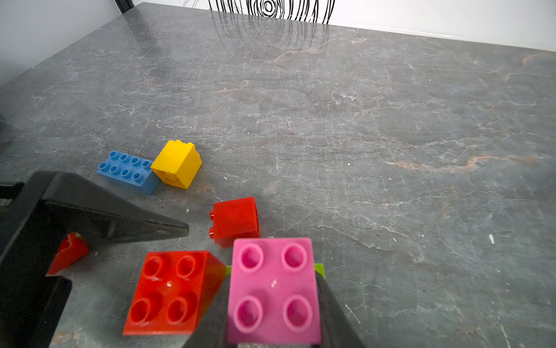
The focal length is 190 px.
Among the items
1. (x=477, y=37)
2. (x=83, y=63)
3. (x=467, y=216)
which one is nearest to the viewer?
(x=467, y=216)

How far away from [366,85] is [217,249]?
0.31m

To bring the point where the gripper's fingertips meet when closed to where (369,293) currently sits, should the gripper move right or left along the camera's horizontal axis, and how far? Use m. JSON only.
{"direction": "right", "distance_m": 0.083}

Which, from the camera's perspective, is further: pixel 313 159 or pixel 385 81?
pixel 385 81

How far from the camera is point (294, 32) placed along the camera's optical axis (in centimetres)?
41.8

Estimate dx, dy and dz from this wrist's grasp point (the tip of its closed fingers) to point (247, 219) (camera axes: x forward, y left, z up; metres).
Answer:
(0.078, 0.023, 0.012)

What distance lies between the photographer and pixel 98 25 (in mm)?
524

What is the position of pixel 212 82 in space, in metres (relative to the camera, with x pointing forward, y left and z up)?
(0.337, 0.103, 0.147)

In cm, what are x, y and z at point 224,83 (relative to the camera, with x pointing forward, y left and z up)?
(33.4, 8.2, 14.4)

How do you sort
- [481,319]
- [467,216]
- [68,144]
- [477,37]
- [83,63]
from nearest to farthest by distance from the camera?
[481,319] < [467,216] < [68,144] < [477,37] < [83,63]

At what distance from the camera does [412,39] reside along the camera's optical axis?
0.38m

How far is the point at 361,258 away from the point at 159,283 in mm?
166

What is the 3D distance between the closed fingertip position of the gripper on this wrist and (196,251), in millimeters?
41

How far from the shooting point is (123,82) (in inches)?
13.77

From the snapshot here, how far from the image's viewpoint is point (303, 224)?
20.1 centimetres

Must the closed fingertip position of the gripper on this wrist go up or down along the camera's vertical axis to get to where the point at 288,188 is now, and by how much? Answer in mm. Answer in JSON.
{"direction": "up", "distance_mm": 34}

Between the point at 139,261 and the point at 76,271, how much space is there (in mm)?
60

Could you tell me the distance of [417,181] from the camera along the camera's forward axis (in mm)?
220

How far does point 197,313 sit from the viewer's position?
8.3 centimetres

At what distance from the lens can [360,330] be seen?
15.4 centimetres

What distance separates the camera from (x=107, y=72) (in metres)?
0.37

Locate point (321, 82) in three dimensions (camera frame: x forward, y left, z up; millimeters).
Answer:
(324, -82, 141)

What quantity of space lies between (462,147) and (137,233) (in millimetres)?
359

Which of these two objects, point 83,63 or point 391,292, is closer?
point 391,292

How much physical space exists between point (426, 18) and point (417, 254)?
426mm

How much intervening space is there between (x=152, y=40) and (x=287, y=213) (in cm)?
47.5

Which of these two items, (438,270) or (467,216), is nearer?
(438,270)
